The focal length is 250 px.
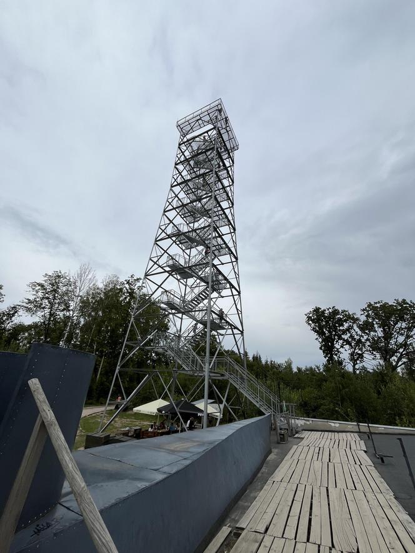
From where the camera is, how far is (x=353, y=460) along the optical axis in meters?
6.99

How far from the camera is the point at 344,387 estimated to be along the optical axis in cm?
2031

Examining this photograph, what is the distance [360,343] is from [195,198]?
28.3m

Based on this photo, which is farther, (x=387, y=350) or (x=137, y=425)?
(x=387, y=350)

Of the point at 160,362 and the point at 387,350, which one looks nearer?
the point at 387,350

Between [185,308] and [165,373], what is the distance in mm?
20014

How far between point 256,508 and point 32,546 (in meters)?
3.82

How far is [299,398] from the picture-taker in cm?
2072

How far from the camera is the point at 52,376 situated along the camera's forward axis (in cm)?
185

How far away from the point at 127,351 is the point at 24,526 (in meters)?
36.6

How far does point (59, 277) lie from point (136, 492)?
36.5m

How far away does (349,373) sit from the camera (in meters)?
23.3

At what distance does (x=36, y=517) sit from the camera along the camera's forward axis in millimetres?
1707

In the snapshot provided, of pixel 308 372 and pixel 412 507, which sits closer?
pixel 412 507

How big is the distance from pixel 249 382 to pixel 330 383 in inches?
379

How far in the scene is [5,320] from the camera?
3309 centimetres

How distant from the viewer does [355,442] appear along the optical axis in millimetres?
9445

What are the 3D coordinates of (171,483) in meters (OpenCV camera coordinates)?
(-0.39, 2.24, 2.71)

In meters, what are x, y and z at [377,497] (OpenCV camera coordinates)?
(3.07, 3.99, 4.53)

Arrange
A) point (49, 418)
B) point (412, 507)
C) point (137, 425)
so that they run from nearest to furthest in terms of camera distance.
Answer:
point (49, 418), point (412, 507), point (137, 425)

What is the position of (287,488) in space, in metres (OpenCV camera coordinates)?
(1.56, 4.12, 4.86)

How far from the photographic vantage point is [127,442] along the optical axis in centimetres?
420

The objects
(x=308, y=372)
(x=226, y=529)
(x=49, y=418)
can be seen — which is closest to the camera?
(x=49, y=418)
